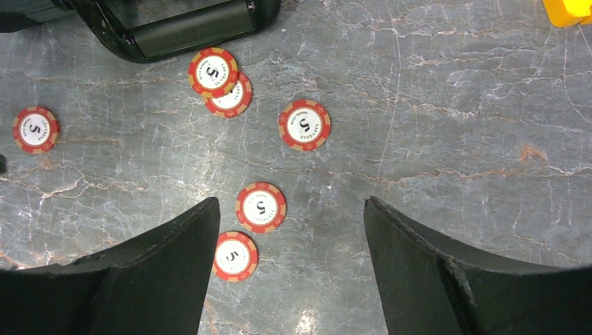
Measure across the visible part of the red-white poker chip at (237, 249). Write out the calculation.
Physical size ≈ 3.9 cm
Edge pixels: (231, 281), (241, 233)
Size in the image = √((241 − 231)² + (281 − 233)²) = 49 px
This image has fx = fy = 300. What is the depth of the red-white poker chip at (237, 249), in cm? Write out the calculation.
Depth = focal length × physical size / size in the image = 300 × 3.9 / 49 = 23.9 cm
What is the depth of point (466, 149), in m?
0.227
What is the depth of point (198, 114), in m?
0.242
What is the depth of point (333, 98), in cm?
23.5
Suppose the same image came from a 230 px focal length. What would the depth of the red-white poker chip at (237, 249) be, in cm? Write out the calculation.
Depth = focal length × physical size / size in the image = 230 × 3.9 / 49 = 18.3 cm
